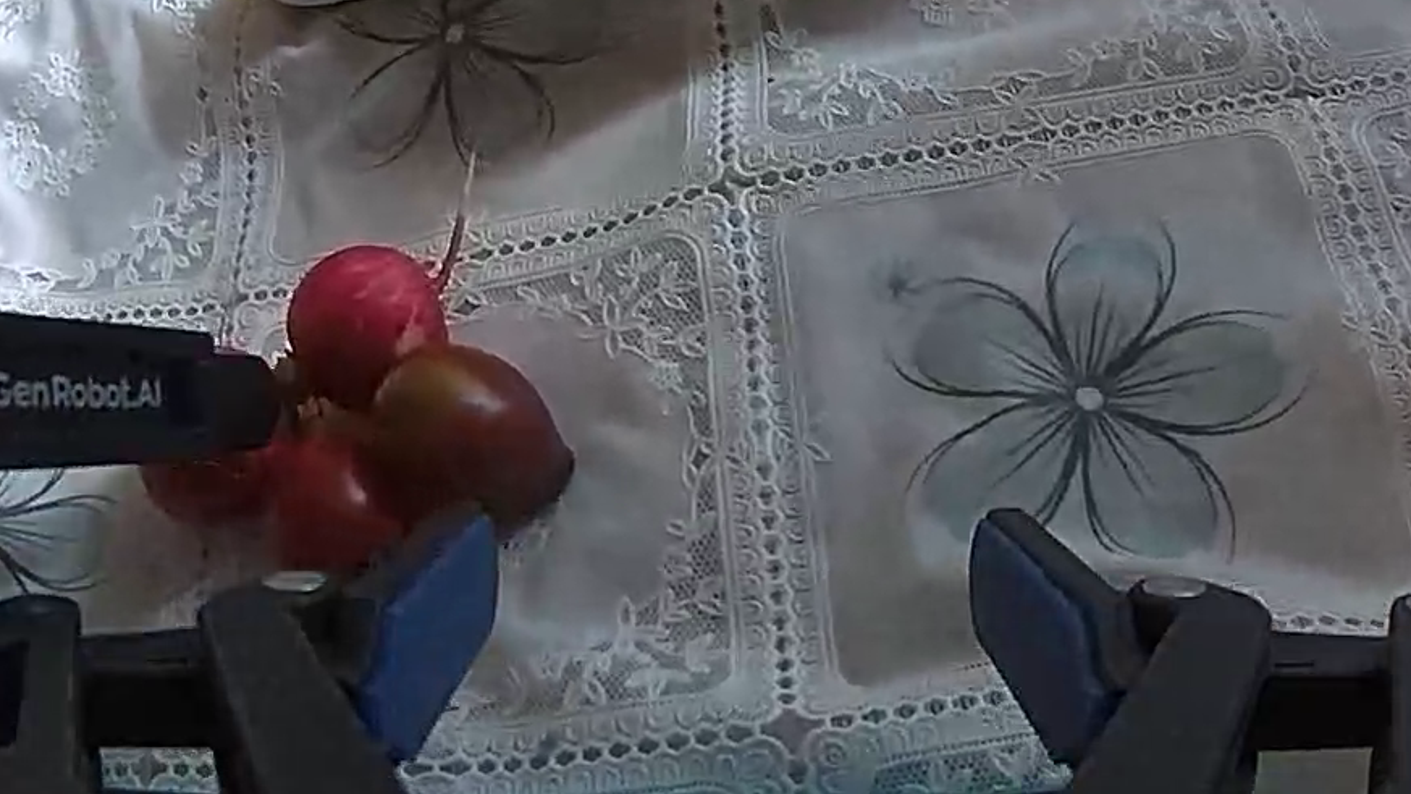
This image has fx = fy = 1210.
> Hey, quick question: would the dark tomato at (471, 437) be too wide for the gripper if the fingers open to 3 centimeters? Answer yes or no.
Yes
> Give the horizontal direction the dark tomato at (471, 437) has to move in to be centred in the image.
Right
